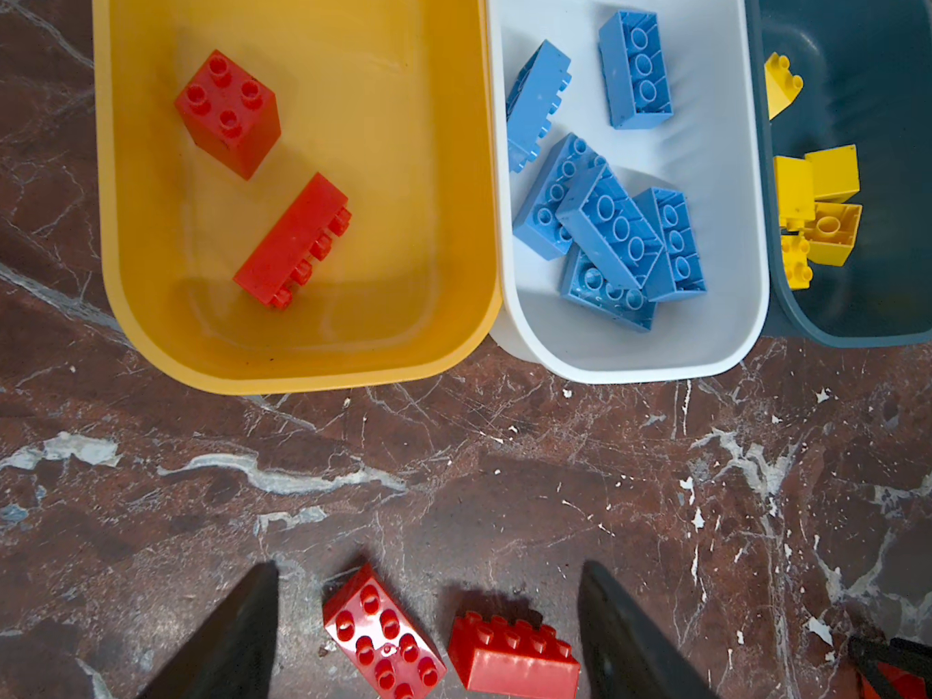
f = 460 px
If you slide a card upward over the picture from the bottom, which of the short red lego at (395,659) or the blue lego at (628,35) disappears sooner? the short red lego
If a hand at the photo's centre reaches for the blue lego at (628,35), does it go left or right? right
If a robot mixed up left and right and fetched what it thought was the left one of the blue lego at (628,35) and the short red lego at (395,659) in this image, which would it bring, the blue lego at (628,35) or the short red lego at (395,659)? the blue lego
